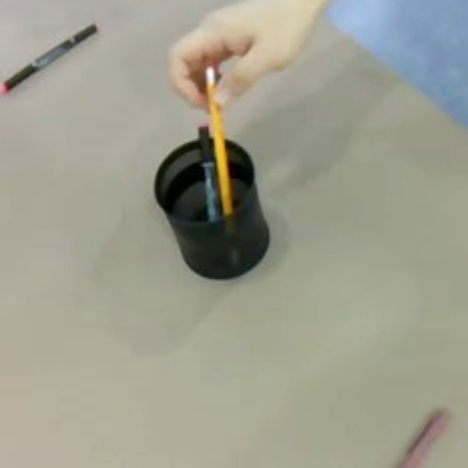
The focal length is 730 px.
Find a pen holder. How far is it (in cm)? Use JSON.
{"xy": [225, 248], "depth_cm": 59.4}
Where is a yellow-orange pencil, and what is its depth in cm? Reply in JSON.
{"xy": [215, 113], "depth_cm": 54.8}
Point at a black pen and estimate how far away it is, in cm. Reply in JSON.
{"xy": [61, 49], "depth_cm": 77.7}
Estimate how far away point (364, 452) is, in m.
0.562
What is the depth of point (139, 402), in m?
0.591
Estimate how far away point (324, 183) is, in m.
0.678
